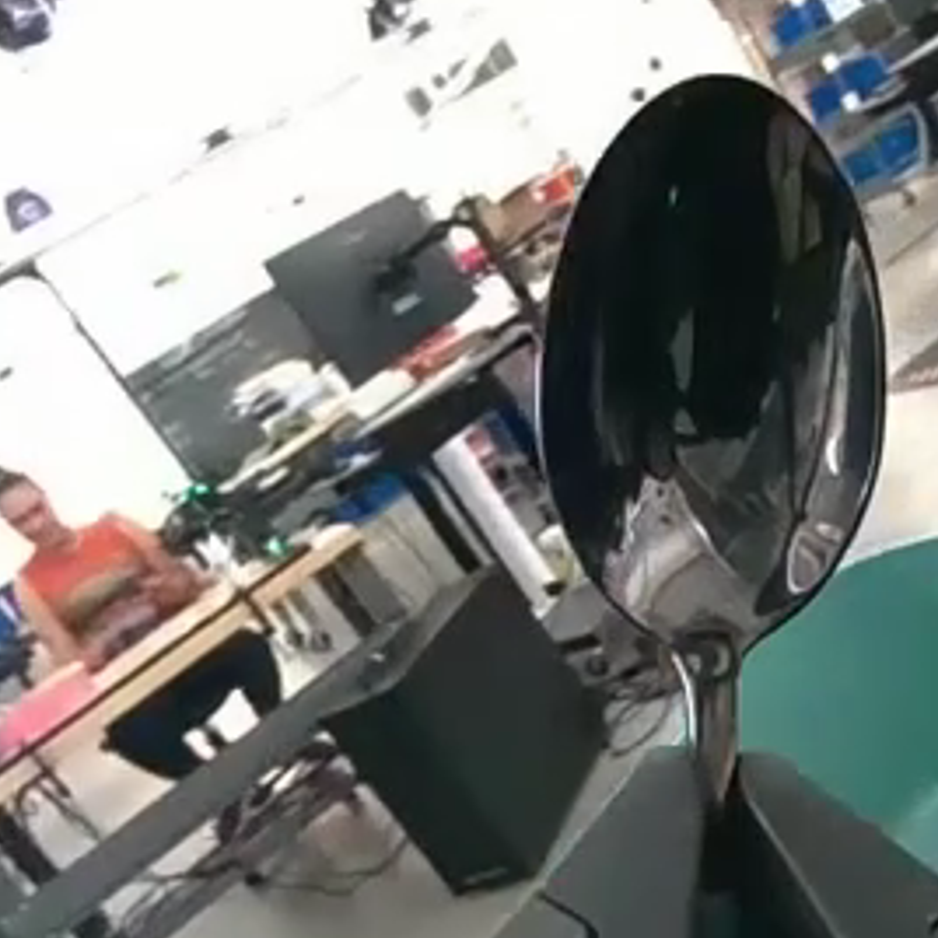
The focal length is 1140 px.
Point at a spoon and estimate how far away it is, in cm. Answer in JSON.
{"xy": [715, 299], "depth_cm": 10.7}
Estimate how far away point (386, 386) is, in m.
3.74
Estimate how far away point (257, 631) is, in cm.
296.6
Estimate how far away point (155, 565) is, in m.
3.11
